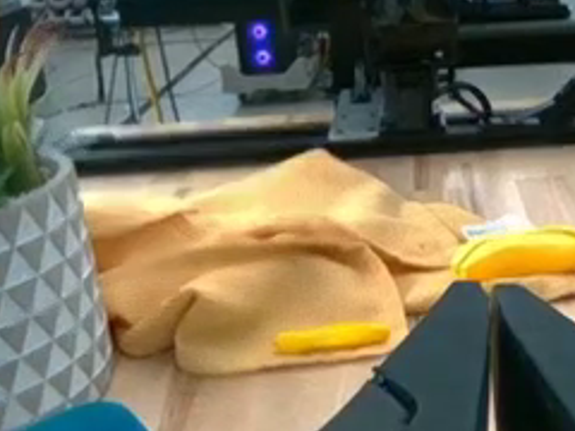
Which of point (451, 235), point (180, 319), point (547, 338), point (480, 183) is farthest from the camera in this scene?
point (480, 183)

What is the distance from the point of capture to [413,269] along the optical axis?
500 mm

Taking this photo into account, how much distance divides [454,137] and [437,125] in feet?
0.071

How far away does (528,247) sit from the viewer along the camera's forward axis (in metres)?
0.457

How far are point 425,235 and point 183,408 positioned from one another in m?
0.204

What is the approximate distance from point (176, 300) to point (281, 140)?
1.201 feet

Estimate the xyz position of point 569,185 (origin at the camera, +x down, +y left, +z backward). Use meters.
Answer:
(-0.025, -0.233, -0.614)

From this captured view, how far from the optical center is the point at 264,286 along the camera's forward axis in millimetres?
456

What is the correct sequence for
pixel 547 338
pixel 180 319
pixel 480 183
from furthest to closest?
pixel 480 183 → pixel 180 319 → pixel 547 338

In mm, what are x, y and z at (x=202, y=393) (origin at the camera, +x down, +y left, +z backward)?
(92, 42, -418)

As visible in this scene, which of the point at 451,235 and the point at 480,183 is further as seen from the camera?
the point at 480,183

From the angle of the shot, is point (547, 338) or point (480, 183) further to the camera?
point (480, 183)

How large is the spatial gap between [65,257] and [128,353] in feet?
0.258

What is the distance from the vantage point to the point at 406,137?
2.400ft

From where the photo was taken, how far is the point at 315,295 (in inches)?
17.95

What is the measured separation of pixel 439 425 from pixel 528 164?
2.097 ft

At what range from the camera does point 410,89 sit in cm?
74.0

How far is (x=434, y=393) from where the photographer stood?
0.071 meters

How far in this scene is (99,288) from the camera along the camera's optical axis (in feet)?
1.446

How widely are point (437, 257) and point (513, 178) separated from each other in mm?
176

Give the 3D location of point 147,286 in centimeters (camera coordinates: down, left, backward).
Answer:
(4.0, 7.8, -47.0)

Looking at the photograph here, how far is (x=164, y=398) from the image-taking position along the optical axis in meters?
0.420
